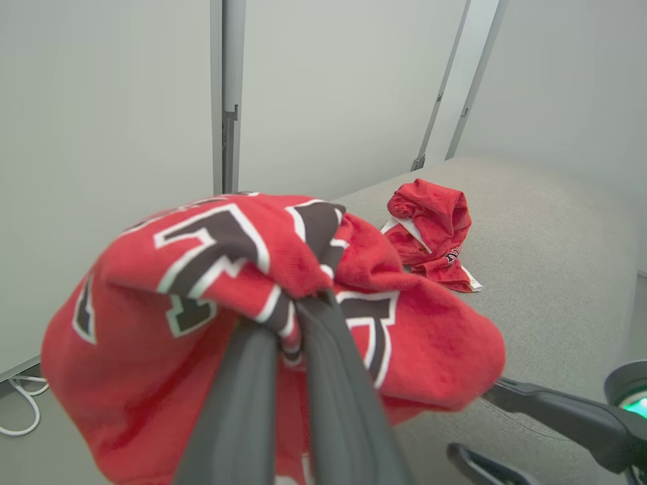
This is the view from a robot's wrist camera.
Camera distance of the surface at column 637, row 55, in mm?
About 960 mm
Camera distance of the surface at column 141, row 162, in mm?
About 579 mm
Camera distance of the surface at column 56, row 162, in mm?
About 471 mm
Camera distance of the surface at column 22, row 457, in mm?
About 503 mm
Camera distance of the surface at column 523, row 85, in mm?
About 1212 mm
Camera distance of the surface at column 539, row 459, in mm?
About 340 mm
